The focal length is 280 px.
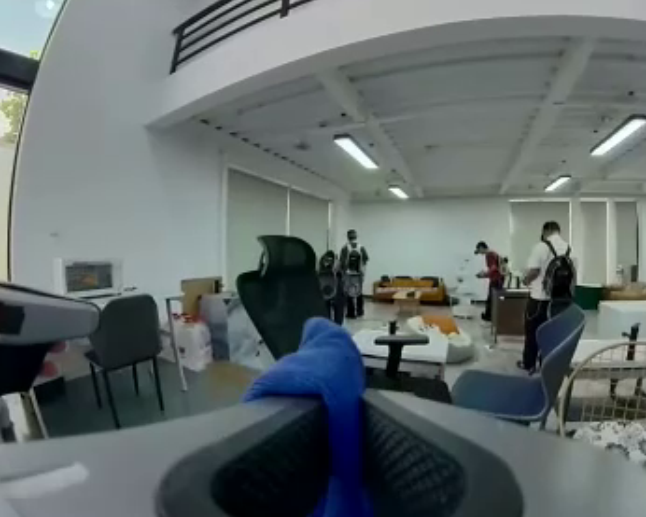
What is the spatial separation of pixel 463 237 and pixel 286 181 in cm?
342.4

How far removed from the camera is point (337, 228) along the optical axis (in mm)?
5649

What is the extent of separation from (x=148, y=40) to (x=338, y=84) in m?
2.273

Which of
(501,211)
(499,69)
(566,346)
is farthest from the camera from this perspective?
(501,211)

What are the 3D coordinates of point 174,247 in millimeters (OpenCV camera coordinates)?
(-1727, -127, 3116)

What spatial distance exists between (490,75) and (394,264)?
402.0 centimetres

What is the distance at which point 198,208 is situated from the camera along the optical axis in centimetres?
336.7

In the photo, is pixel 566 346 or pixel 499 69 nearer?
pixel 566 346

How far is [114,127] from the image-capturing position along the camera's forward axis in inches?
92.09

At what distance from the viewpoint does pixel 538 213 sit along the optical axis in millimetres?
4433

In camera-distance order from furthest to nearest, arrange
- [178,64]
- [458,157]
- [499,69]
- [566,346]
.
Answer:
[458,157] → [178,64] → [499,69] → [566,346]

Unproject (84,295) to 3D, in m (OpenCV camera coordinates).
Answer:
(-1.600, 0.250, 1.606)

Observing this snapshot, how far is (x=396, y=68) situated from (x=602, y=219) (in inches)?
201.84

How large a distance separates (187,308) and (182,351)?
77.4 cm

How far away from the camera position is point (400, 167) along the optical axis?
4328mm

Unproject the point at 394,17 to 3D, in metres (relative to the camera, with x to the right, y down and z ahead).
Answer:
(0.412, -1.479, 1.376)

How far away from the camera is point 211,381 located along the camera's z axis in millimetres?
2260

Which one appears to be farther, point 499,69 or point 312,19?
point 499,69

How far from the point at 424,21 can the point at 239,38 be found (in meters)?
1.503

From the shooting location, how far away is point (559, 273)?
82.69 inches

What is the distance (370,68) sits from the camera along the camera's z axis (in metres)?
2.106

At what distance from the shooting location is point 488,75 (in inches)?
77.16
